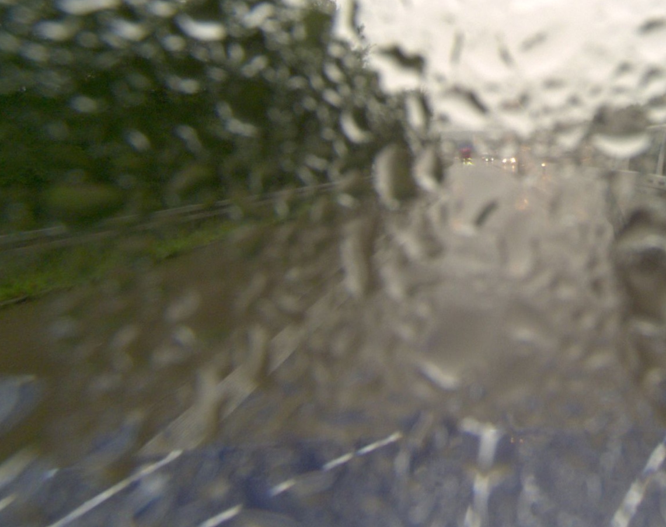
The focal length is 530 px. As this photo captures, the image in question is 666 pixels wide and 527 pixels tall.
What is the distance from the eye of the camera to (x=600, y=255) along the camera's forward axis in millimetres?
7626

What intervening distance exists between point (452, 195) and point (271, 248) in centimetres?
1210

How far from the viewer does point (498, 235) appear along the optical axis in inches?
414

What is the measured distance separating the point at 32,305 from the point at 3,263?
975 mm

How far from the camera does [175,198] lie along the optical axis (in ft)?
69.6

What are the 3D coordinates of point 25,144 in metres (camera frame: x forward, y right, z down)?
(13.07, -5.97, -2.59)

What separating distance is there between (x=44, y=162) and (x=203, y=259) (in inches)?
190

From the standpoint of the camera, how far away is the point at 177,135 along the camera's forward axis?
20.4 meters

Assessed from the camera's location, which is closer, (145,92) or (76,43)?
(76,43)

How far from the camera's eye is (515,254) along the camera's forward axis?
8326 mm

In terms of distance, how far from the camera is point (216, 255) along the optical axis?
37.7 ft

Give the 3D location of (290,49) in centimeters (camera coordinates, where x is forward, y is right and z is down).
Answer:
(2279, -169, -896)

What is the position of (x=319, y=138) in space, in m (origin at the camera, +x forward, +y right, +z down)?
(34.21, -0.64, -7.71)

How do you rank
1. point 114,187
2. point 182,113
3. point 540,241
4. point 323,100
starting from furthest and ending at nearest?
point 323,100
point 182,113
point 114,187
point 540,241

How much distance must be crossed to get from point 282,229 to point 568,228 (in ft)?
23.6

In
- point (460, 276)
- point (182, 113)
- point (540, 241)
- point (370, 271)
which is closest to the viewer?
point (460, 276)

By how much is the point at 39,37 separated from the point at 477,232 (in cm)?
1011

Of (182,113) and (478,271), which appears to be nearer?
(478,271)

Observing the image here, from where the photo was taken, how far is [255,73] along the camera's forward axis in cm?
2060

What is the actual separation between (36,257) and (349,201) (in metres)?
13.2

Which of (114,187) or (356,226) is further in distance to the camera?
(114,187)

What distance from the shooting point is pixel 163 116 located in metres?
17.2

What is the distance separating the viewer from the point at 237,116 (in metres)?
22.7
